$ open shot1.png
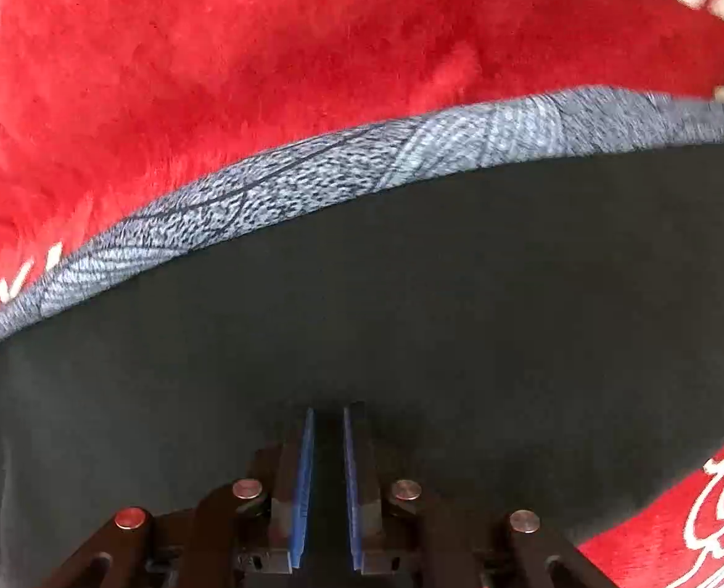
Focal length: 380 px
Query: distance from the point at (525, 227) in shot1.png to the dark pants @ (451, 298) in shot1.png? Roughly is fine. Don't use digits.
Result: four centimetres
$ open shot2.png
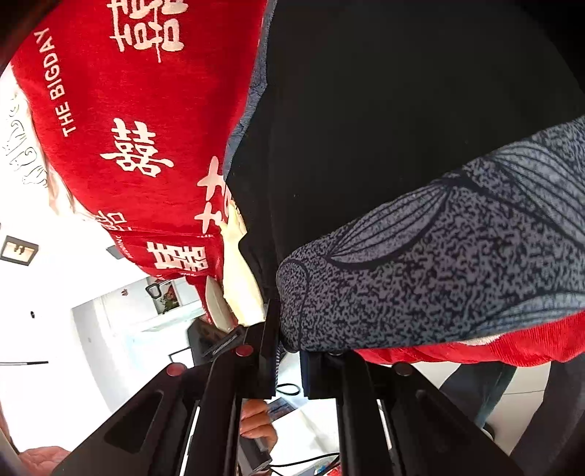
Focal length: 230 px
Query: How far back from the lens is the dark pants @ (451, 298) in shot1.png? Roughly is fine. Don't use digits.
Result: thirteen centimetres
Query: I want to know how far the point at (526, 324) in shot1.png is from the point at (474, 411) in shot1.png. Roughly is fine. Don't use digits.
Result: four centimetres
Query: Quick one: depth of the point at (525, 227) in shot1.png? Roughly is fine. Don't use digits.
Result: fourteen centimetres
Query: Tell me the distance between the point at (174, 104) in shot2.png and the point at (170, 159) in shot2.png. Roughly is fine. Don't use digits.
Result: seventeen centimetres
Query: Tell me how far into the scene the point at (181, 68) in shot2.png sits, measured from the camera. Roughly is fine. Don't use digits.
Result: twenty-six centimetres
